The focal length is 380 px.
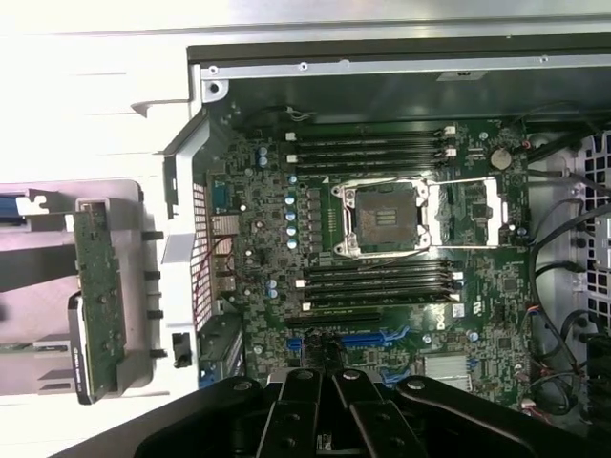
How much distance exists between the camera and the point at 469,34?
14.49 inches

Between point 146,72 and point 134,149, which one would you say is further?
point 134,149

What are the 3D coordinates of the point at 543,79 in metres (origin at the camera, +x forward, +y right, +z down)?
(0.239, 0.154, -0.099)

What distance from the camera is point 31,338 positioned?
0.367 m

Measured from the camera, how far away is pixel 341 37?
36.9 centimetres

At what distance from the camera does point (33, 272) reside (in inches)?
11.97

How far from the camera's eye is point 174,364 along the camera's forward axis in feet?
0.664

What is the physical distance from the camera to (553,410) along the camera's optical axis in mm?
365

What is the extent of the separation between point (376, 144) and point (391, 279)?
0.129m

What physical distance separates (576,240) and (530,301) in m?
0.082

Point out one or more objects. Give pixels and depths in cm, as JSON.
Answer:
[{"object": "gpu", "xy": [97, 285], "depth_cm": 31.2}, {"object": "motherboard", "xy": [267, 247], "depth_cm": 35.9}]

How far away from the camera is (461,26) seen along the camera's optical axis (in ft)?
1.214

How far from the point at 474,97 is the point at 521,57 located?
0.265 feet

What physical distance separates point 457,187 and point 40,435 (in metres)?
0.483

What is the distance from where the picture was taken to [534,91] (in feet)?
0.885

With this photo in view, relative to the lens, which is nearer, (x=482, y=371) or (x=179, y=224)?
(x=179, y=224)

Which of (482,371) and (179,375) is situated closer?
(179,375)

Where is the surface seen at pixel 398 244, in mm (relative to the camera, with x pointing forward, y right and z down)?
(361, 90, 11)
